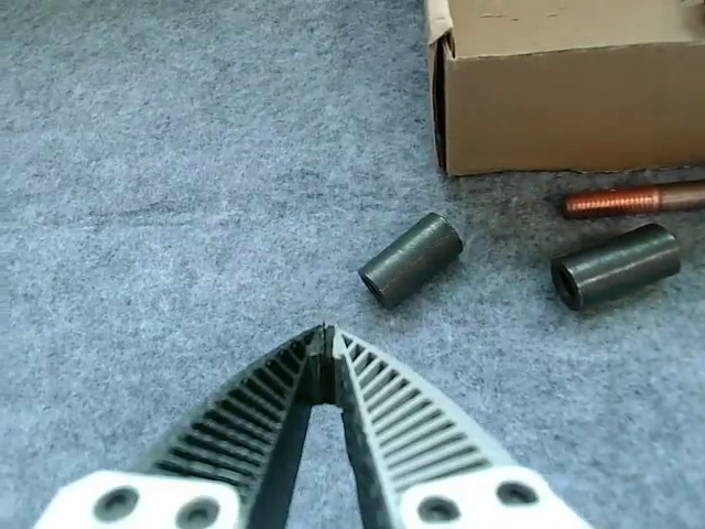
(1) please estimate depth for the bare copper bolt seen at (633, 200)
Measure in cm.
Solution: 16.7 centimetres
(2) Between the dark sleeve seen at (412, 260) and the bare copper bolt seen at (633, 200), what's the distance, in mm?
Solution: 77 millimetres
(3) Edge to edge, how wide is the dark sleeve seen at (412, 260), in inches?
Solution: 0.7 inches
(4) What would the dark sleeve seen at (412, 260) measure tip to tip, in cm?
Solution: 3.5 centimetres
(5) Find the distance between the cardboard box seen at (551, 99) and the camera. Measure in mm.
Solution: 146 millimetres
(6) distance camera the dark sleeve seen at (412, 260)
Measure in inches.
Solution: 6.5 inches
